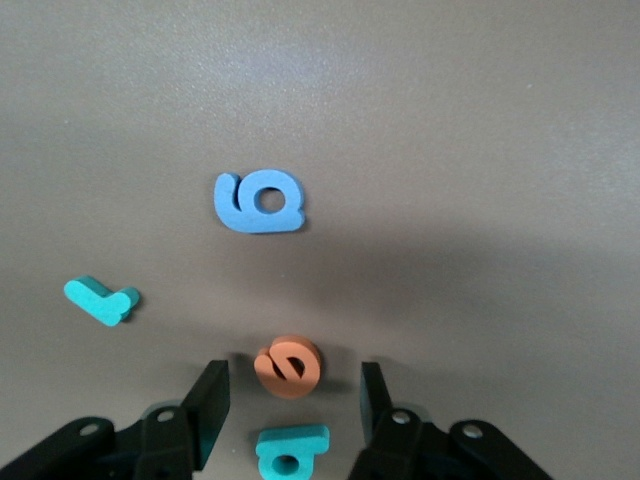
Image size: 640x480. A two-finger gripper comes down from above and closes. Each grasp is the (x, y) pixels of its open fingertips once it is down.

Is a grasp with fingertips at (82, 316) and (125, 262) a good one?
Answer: Yes

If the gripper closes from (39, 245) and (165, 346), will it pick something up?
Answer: Yes

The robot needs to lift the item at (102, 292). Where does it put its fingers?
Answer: [[84, 327], [129, 257]]

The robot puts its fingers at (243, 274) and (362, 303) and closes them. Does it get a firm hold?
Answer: No

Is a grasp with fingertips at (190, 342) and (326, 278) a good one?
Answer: No

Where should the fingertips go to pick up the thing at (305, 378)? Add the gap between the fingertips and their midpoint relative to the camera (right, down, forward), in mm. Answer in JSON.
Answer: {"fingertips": [[230, 352], [345, 376]], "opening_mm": 50, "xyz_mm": [-15, 52, 164]}

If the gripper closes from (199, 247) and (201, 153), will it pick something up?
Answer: No

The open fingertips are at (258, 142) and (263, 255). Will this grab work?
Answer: Yes

